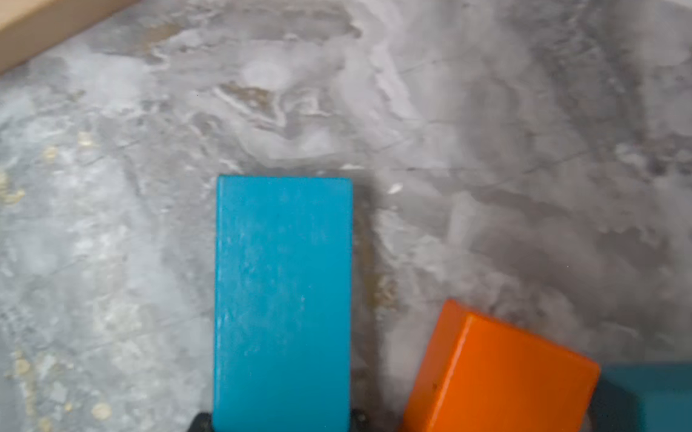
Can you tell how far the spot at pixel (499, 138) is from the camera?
about 10.5 centimetres

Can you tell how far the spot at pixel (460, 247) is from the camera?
about 10.5 centimetres

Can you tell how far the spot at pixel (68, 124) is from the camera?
about 9.2 centimetres

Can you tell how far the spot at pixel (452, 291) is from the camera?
about 10.4 centimetres

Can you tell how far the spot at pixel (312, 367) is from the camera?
about 8.4 centimetres

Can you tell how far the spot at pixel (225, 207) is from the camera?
about 8.0 centimetres

